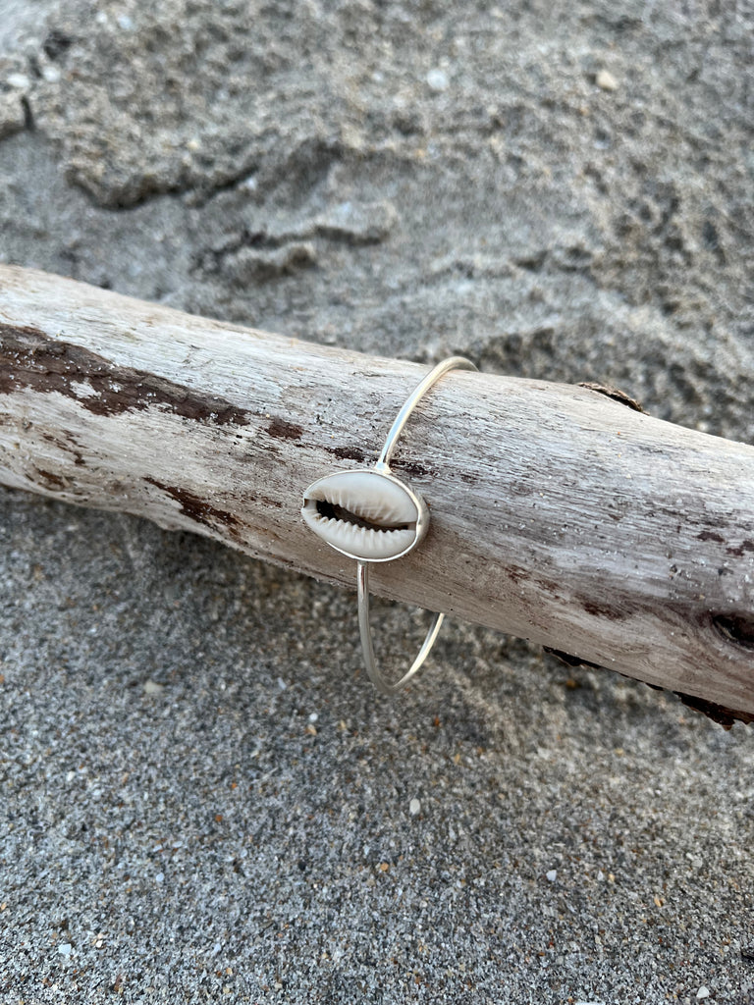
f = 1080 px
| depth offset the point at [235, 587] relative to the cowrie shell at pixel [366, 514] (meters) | 0.047 |
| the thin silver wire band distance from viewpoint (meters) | 0.193 |
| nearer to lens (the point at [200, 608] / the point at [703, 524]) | point at [703, 524] |
